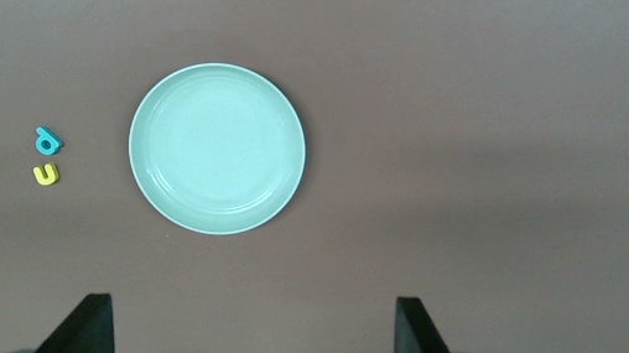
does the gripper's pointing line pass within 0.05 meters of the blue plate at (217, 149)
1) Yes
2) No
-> 2
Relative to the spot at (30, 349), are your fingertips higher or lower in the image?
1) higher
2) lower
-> 1
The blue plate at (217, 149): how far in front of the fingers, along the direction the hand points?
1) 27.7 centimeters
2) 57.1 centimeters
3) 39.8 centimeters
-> 3
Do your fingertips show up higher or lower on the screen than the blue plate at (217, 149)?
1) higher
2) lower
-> 2
